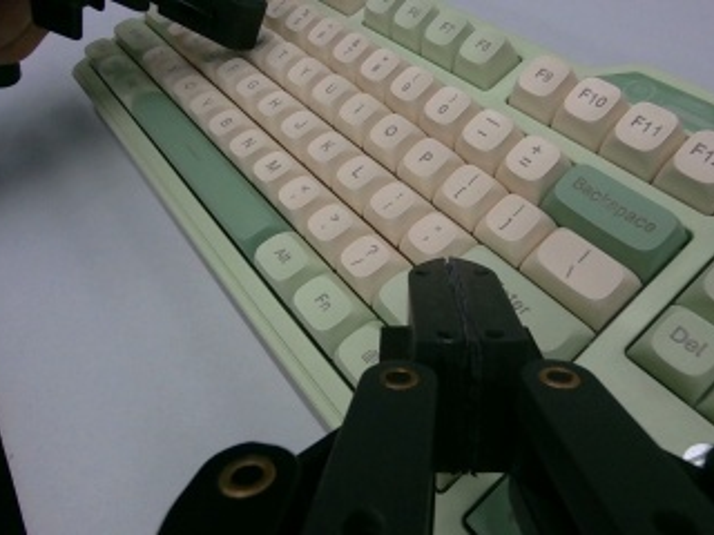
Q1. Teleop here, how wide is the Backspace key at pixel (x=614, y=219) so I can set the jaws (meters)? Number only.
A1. 0.018

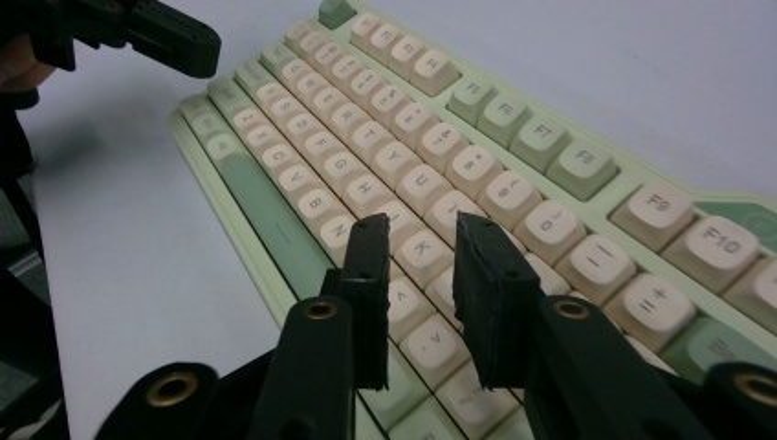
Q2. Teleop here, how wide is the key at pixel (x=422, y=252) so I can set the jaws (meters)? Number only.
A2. 0.016

